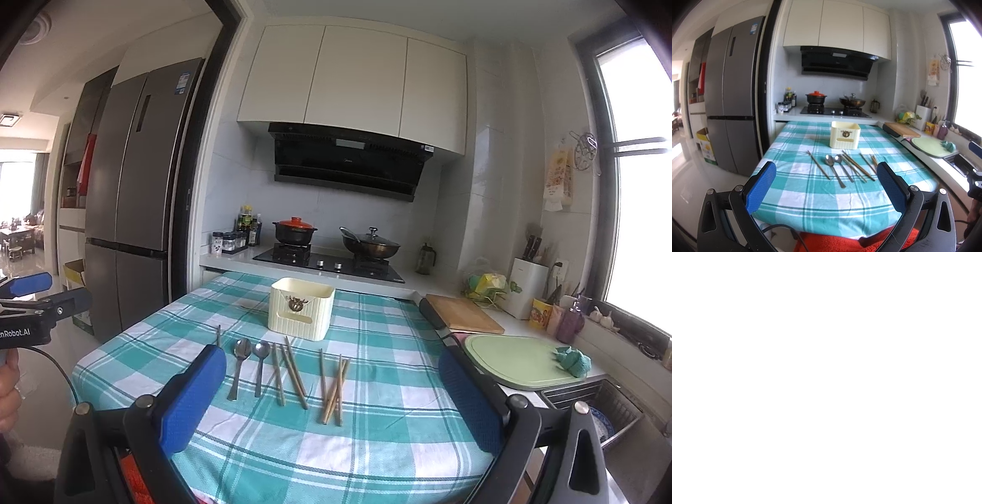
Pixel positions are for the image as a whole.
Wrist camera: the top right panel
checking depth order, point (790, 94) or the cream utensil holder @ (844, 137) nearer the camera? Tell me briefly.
The cream utensil holder @ (844, 137), by the look of it.

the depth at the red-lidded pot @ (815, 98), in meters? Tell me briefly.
Roughly 1.276 m from the viewpoint.

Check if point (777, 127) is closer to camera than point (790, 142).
Nope.

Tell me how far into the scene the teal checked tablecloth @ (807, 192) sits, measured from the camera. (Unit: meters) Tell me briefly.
It's 0.359 m away.

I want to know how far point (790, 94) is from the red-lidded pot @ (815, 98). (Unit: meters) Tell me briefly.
About 0.384 m, straight-line.

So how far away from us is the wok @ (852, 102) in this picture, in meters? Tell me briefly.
About 1.255 m from the camera.

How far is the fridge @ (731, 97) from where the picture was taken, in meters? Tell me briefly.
The depth is 0.899 m.

